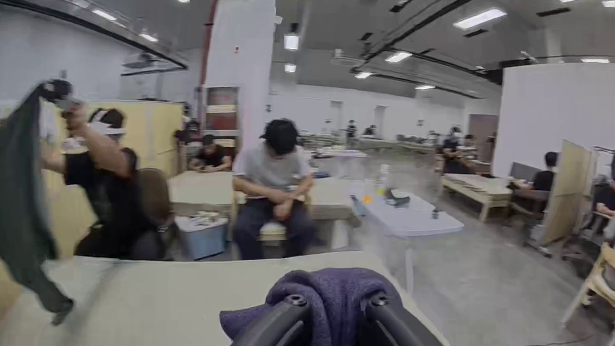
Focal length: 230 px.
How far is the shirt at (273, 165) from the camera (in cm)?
160.1
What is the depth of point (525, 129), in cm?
407.0
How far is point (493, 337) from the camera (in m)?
1.111
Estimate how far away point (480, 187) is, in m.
3.172
